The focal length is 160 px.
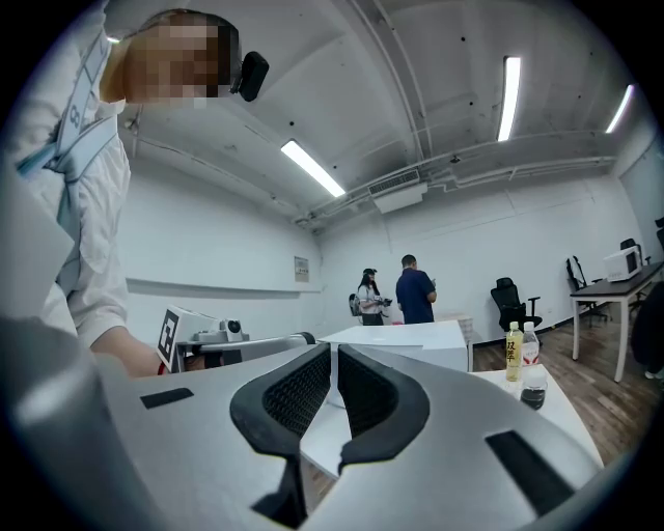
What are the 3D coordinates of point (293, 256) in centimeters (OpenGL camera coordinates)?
(-82.6, 18.1, -313.8)

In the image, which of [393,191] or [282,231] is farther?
[282,231]

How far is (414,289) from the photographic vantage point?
1.394 meters

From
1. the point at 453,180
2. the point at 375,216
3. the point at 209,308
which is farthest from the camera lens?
the point at 375,216

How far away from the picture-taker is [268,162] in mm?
2024

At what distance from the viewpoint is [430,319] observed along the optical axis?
132.0cm

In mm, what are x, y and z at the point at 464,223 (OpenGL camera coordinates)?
(2321, 749, -2267)

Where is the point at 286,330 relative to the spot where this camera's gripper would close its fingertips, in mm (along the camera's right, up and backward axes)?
(-854, -1143, -2606)

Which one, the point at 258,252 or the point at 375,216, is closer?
the point at 258,252

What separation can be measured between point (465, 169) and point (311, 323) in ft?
13.821

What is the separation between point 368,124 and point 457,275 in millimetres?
2724

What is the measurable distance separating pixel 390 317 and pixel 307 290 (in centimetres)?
177.0

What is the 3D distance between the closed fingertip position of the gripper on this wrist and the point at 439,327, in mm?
497

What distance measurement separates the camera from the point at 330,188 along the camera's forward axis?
217.0cm

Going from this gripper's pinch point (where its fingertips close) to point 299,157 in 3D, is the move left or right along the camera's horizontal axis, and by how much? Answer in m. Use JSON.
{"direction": "left", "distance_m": 0.388}

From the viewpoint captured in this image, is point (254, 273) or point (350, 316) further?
point (350, 316)

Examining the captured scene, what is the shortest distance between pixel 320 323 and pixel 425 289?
2657mm

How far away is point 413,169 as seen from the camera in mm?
2059

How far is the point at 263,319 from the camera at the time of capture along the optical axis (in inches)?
94.17

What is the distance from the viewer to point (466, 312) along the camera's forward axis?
2124mm

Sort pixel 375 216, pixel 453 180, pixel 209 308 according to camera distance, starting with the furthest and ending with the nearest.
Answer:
1. pixel 375 216
2. pixel 453 180
3. pixel 209 308

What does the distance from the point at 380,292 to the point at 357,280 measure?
0.551 m

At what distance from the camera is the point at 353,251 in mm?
3413

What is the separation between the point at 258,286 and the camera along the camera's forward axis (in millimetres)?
2395

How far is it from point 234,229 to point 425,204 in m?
3.417

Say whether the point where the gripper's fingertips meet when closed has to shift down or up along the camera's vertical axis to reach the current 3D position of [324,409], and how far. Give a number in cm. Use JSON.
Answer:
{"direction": "down", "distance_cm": 44.4}

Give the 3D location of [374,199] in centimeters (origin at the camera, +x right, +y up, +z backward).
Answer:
(69.4, 113.4, -253.4)
